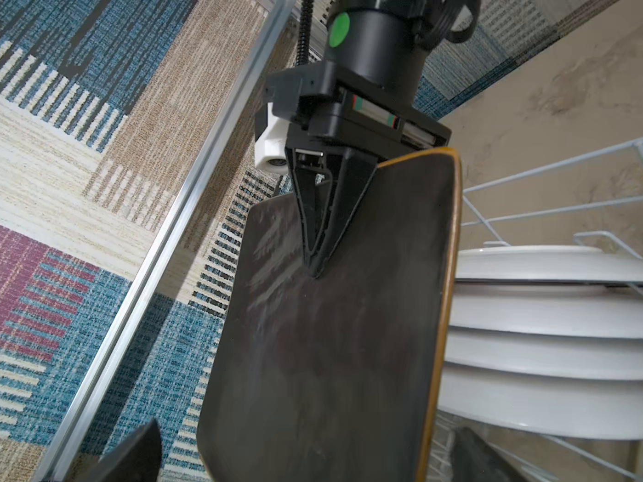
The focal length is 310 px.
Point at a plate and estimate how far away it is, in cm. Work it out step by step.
Position in the image: (608, 410)
Edge pixels: (562, 435), (567, 378)
Size in the image = √((567 − 562)² + (435 − 378)²) = 57 px
Actual size ≈ 3.0 cm
Depth = focal length × actual size ÷ size in the image = 310 × 3.0 ÷ 57 = 16.3 cm
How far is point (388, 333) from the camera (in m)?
0.136
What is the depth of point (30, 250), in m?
0.401
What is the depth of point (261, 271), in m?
0.243
